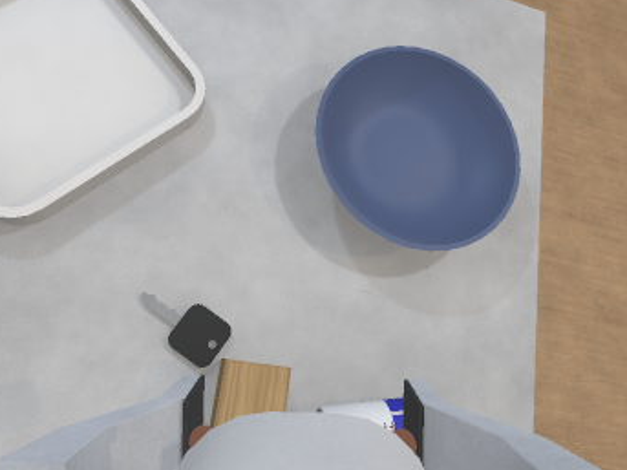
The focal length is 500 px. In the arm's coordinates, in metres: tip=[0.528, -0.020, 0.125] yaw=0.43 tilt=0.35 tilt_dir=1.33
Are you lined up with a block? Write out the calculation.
Block: at (249, 390)
Spot straight below the gripper: (268, 391)
Gap right in the image: about -0.008 m
Gap up in the image: about 0.000 m
Image right, in the arm's axes = (cos(yaw), sin(yaw)) = (cos(0.43), sin(0.43)) = (0.909, 0.417)
Image up, in the arm's axes = (-sin(yaw), cos(yaw)) = (-0.417, 0.909)
Move = gap right * image right + gap up * image up = -0.008 * (0.909, 0.417) + 0.000 * (-0.417, 0.909) = (-0.007, -0.003) m
Target = tip + move = (0.528, -0.020) + (-0.007, -0.003) = (0.521, -0.023) m
Distance to move = sqrt((-0.007)^2 + (-0.003)^2) = 0.008 m
Lined up (within 0.02 m)? 0.008 < 0.02, so yes
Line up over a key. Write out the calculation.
Key: at (192, 331)
Spot straight below the gripper: (268, 391)
Gap right in the image: about -0.034 m
Gap up in the image: about 0.025 m
Image right, in the arm's axes = (cos(yaw), sin(yaw)) = (cos(0.43), sin(0.43)) = (0.909, 0.417)
Image up, in the arm's axes = (-sin(yaw), cos(yaw)) = (-0.417, 0.909)
Move = gap right * image right + gap up * image up = -0.034 * (0.909, 0.417) + 0.025 * (-0.417, 0.909) = (-0.041, 0.009) m
Target = tip + move = (0.528, -0.020) + (-0.041, 0.009) = (0.487, -0.011) m
Distance to move = sqrt((-0.041)^2 + 0.009^2) = 0.042 m
Lined up before moving (within 0.02 m)? 0.042 >= 0.02, so no
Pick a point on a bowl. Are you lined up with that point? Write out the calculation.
Bowl: at (417, 149)
Spot straight below the gripper: (268, 391)
Gap right in the image: about 0.089 m
Gap up in the image: about 0.136 m
Image right, in the arm's axes = (cos(yaw), sin(yaw)) = (cos(0.43), sin(0.43)) = (0.909, 0.417)
Image up, in the arm's axes = (-sin(yaw), cos(yaw)) = (-0.417, 0.909)
Move = gap right * image right + gap up * image up = 0.089 * (0.909, 0.417) + 0.136 * (-0.417, 0.909) = (0.024, 0.161) m
Target = tip + move = (0.528, -0.020) + (0.024, 0.161) = (0.552, 0.141) m
Distance to move = sqrt(0.024^2 + 0.161^2) = 0.163 m
Lined up (within 0.02 m)? 0.163 >= 0.02, so no
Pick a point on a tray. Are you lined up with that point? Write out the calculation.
Tray: at (35, 79)
Spot straight below the gripper: (268, 391)
Gap right in the image: about -0.124 m
Gap up in the image: about 0.150 m
Image right, in the arm's axes = (cos(yaw), sin(yaw)) = (cos(0.43), sin(0.43)) = (0.909, 0.417)
Image up, in the arm's axes = (-sin(yaw), cos(yaw)) = (-0.417, 0.909)
Move = gap right * image right + gap up * image up = -0.124 * (0.909, 0.417) + 0.150 * (-0.417, 0.909) = (-0.175, 0.085) m
Target = tip + move = (0.528, -0.020) + (-0.175, 0.085) = (0.353, 0.065) m
Distance to move = sqrt((-0.175)^2 + 0.085^2) = 0.195 m
Lined up (within 0.02 m)? 0.195 >= 0.02, so no
